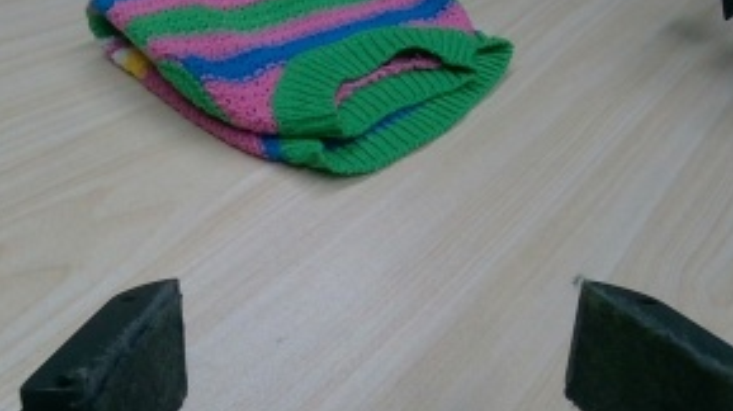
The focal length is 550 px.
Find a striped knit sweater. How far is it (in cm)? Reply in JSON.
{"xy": [328, 69], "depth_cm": 23.3}
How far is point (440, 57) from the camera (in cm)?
25.3
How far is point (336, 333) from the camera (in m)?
0.169
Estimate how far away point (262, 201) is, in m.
0.201
